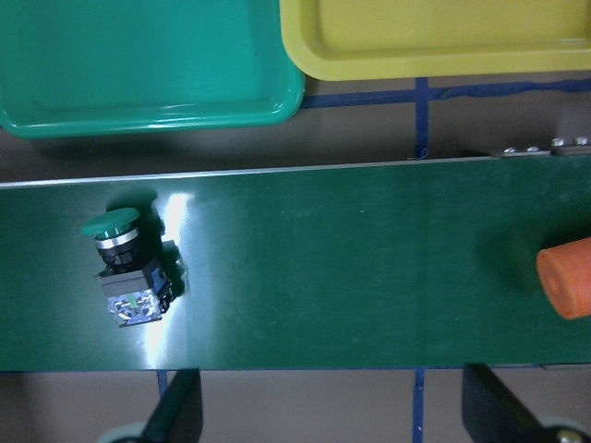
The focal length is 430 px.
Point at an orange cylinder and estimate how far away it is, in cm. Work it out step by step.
Pixel: (565, 263)
Edges: (563, 245), (563, 317)
Size in pixels = 317 - 245 = 72 px
Real size: about 4.3 cm
Depth = focal length * real size / size in pixels = 430 * 4.3 / 72 = 25.7 cm
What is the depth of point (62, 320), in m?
0.330
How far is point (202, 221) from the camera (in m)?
0.304
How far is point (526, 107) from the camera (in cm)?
33.6
